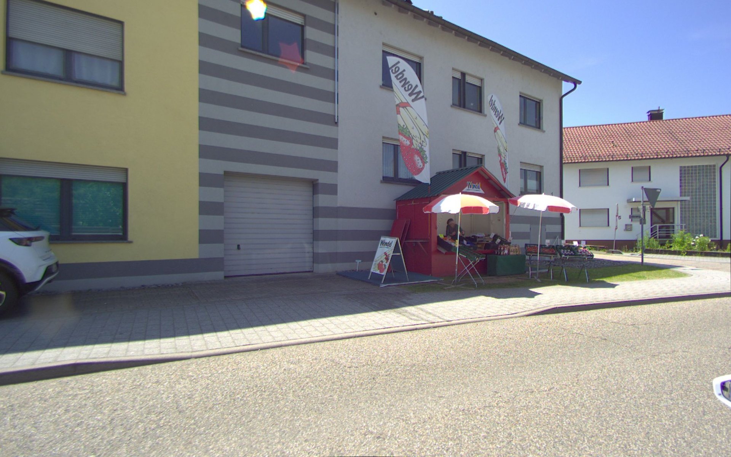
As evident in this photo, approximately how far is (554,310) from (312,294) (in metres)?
4.41

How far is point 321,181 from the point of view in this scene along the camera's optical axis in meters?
10.2

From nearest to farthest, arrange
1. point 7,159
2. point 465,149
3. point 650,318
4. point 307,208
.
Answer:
point 650,318, point 7,159, point 307,208, point 465,149

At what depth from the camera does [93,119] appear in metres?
7.35

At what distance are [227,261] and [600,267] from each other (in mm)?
11363

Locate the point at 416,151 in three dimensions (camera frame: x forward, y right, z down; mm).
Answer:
(9914, 1274, -2020)

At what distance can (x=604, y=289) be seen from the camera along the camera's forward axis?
333 inches

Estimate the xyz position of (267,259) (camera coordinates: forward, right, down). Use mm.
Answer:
(9712, -2615, 693)

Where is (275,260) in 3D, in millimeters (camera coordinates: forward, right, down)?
(9809, -2438, 736)

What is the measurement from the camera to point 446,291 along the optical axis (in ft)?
25.8

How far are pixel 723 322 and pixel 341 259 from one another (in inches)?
311

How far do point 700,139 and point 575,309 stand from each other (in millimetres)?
26925

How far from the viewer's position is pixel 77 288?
23.6 feet

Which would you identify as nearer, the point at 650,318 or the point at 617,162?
the point at 650,318

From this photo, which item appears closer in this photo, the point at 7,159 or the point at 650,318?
the point at 650,318

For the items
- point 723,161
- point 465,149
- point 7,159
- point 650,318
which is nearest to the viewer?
point 650,318

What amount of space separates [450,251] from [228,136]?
243 inches

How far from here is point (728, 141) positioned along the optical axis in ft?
79.7

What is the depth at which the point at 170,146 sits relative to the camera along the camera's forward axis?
812 centimetres

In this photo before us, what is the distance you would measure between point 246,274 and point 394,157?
18.7ft

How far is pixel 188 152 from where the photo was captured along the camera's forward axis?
27.3ft

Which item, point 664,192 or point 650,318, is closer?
point 650,318

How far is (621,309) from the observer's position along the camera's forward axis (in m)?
6.99
